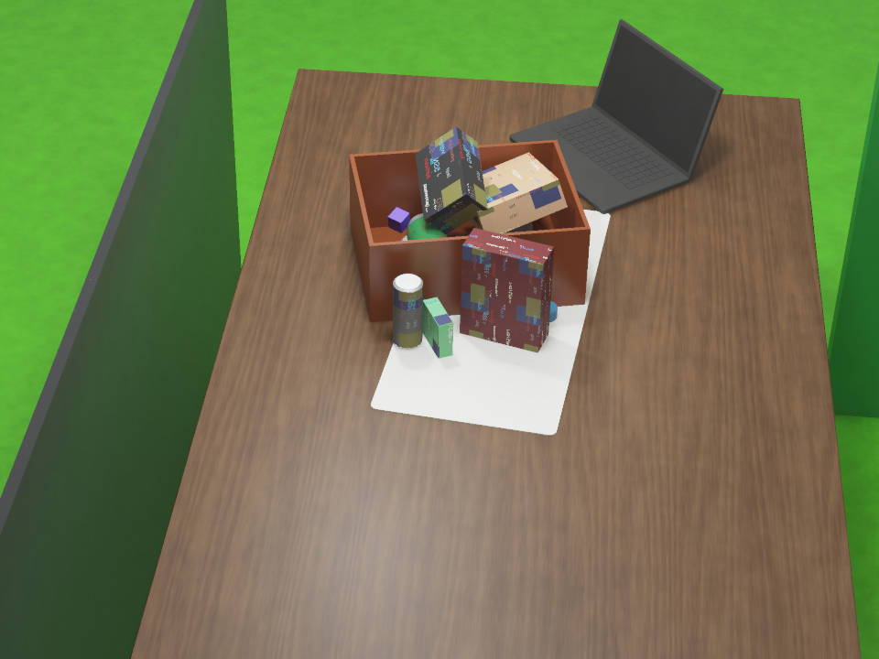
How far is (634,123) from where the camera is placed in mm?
4041

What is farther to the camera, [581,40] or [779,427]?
[581,40]

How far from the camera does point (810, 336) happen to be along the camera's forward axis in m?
3.55

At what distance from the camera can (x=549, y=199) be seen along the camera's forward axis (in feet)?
11.69

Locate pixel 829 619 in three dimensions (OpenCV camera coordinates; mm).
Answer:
(597, 444, 2998)

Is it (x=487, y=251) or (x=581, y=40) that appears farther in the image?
(x=581, y=40)

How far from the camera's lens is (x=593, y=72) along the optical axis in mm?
5953

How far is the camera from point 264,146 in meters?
5.59

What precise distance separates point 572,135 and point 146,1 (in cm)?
260.5

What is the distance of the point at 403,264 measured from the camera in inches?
137.51

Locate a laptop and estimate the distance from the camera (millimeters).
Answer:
(634,124), 4042 millimeters

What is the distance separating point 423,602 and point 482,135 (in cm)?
134.6

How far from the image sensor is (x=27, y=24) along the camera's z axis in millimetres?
6129

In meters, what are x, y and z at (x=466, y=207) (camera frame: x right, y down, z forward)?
(0.049, -0.221, 3.530)

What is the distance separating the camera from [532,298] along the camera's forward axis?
3429mm

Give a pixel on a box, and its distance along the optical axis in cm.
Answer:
(438, 328), 344.0 cm

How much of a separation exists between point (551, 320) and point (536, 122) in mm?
691

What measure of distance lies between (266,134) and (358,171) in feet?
6.53

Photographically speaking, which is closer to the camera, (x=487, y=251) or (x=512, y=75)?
(x=487, y=251)
